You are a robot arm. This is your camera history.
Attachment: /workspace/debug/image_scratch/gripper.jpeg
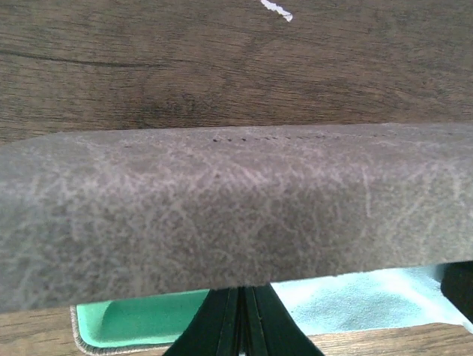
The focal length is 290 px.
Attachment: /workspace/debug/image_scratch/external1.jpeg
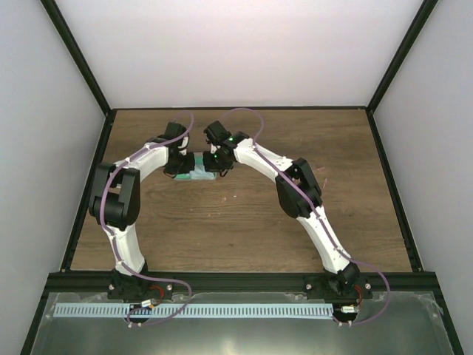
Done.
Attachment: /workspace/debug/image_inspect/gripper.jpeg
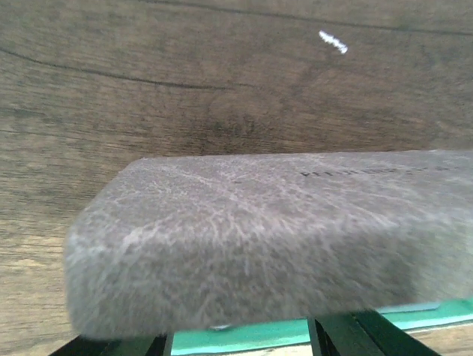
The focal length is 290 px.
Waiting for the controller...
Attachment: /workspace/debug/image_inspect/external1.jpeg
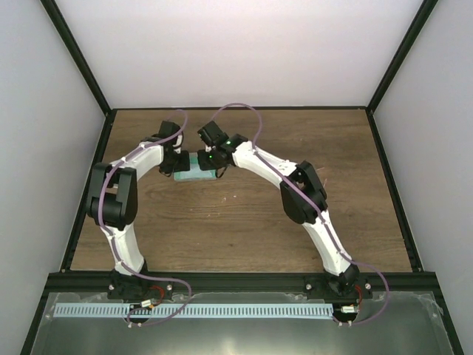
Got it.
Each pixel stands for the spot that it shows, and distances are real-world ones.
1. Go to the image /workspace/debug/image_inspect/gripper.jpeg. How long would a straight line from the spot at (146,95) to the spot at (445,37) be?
approx 5.6 inches
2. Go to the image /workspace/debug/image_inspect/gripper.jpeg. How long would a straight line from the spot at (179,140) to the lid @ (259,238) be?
It comes to 3.5 inches.
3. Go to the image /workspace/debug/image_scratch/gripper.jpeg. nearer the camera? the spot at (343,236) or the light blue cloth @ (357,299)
The nearer one is the spot at (343,236).
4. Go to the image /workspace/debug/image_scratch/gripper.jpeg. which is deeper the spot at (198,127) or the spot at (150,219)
It's the spot at (198,127).
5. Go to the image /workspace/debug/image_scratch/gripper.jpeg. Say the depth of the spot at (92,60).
The spot at (92,60) sits about 4.4 inches away.
